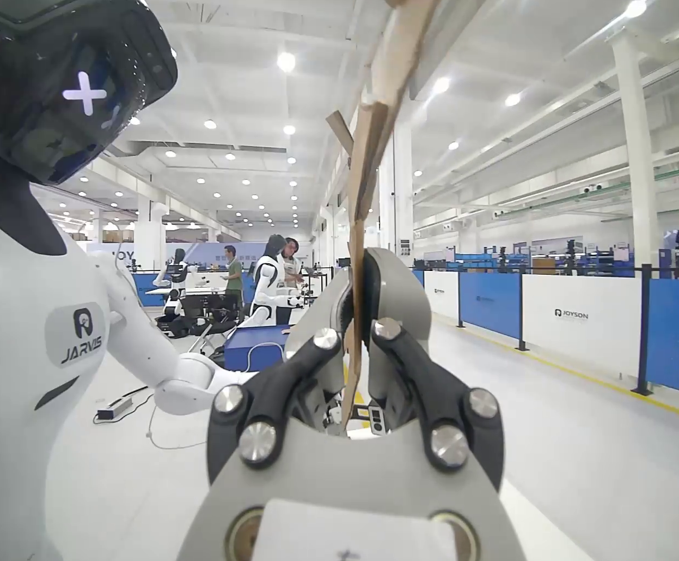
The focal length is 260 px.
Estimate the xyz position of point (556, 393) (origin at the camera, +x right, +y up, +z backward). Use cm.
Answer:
(218.4, -113.7, -247.3)

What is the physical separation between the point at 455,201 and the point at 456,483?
23.076 ft

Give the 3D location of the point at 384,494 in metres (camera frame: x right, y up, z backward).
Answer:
(0.009, -0.042, -0.052)

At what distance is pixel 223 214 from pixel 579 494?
7646 mm

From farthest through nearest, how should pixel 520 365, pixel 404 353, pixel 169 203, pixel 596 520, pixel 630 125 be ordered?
pixel 169 203 → pixel 520 365 → pixel 630 125 → pixel 596 520 → pixel 404 353

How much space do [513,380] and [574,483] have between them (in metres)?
1.523

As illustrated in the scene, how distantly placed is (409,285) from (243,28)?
4345mm

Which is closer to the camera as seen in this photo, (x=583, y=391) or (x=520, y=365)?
(x=583, y=391)

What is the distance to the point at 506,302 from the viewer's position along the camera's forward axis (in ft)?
12.574

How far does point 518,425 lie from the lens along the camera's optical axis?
2.050 metres

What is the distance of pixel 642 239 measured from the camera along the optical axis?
230.2 centimetres

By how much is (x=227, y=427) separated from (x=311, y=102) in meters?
5.155

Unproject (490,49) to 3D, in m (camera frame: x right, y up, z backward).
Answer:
(1.994, 3.012, -3.002)

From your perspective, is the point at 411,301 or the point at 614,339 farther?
the point at 614,339

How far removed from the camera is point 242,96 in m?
4.052

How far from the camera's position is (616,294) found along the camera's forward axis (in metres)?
2.458

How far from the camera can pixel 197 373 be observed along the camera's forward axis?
62.6 cm

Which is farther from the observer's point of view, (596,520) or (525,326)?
(525,326)

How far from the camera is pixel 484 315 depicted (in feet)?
14.064

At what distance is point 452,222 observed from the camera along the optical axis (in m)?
6.245

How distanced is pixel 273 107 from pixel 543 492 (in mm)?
5591

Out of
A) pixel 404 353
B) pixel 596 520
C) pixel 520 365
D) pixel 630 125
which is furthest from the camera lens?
pixel 520 365

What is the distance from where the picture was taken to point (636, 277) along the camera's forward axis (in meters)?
2.298
